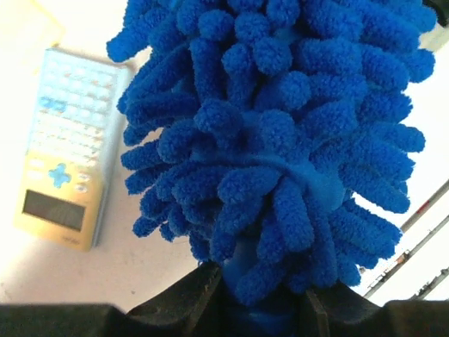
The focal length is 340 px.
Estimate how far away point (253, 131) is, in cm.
9.5
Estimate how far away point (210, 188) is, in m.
0.097
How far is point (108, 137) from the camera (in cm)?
28.0
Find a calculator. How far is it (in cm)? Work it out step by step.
Position in the image: (77, 125)
Opposite edges: (51, 239), (91, 60)
Span in pixels = sqrt((91 - 51)**2 + (239 - 60)**2) = 183 px
Physical span ~ 15.7 cm
Depth = focal length * physical span / span in pixels = 340 * 15.7 / 183 = 29.2 cm
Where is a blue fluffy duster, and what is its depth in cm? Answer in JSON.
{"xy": [276, 99], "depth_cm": 9.1}
